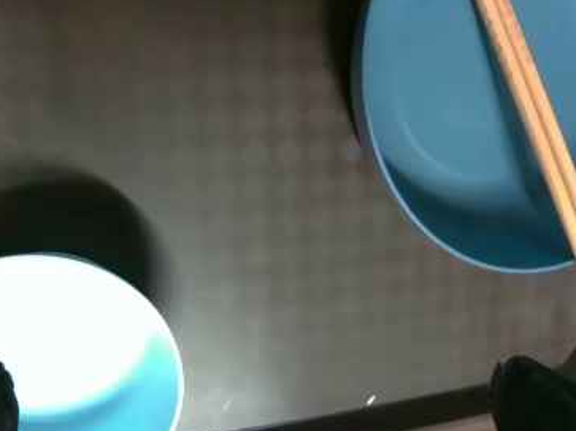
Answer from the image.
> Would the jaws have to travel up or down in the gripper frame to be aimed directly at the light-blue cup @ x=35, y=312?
down
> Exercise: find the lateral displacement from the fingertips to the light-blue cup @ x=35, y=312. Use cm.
10.0 centimeters to the left
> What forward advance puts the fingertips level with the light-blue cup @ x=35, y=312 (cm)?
12.3 centimeters
